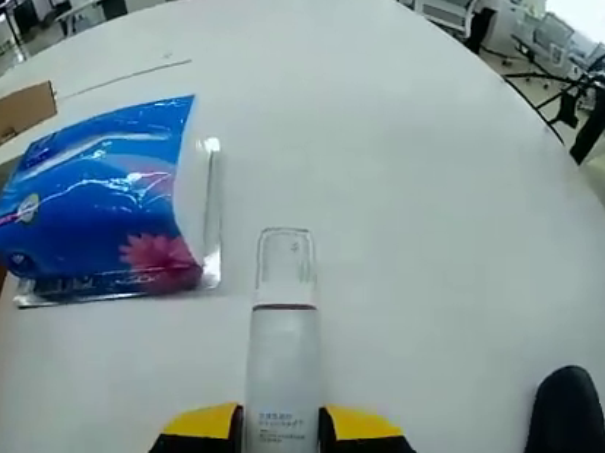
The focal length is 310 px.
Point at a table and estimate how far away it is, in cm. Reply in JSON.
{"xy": [409, 190], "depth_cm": 18.6}
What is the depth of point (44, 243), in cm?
12.8
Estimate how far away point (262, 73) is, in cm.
27.5
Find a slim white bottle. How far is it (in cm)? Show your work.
Pixel: (279, 380)
Edge pixels: (247, 366), (320, 371)
Span in the image = √((320 − 247)² + (371 − 366)²) = 73 px
Physical span ≈ 2.7 cm
Depth = focal length × physical span / span in the image = 310 × 2.7 / 73 = 11.5 cm
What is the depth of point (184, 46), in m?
0.348
